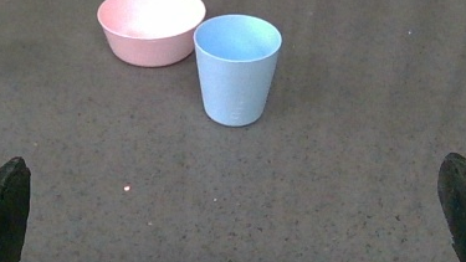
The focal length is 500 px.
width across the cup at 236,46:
6.6 centimetres
